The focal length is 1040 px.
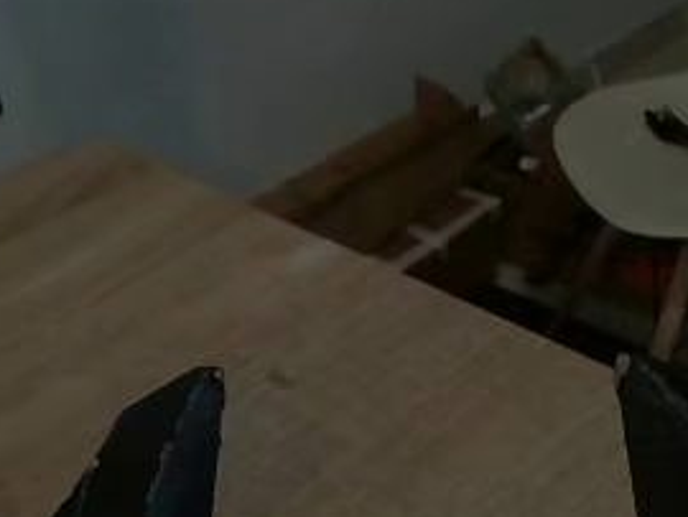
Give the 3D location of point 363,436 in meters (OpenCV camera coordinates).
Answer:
(0.007, 0.065, 0.381)

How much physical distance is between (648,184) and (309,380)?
28.00 inches

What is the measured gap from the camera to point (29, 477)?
368 millimetres

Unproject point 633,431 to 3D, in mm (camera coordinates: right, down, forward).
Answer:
(29, 17, 103)

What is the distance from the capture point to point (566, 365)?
16.06 inches

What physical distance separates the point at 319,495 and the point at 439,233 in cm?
94.1

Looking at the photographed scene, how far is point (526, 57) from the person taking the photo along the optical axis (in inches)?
55.09

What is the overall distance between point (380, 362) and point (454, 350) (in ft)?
0.100

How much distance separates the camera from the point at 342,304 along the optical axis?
1.459 ft

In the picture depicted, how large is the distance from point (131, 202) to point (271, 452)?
0.196 metres

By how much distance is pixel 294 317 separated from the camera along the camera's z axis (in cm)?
43.9

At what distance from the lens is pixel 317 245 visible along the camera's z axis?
1.585 feet

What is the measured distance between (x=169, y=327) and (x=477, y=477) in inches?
5.89

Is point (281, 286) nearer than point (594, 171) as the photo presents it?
Yes

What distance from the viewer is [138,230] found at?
19.73 inches

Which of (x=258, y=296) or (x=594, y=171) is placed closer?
(x=258, y=296)

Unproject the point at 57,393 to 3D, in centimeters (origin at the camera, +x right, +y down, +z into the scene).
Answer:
(-11.2, 5.3, 40.5)

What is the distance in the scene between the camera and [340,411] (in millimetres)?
391

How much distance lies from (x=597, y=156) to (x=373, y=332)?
700 mm

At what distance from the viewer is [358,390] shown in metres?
0.400
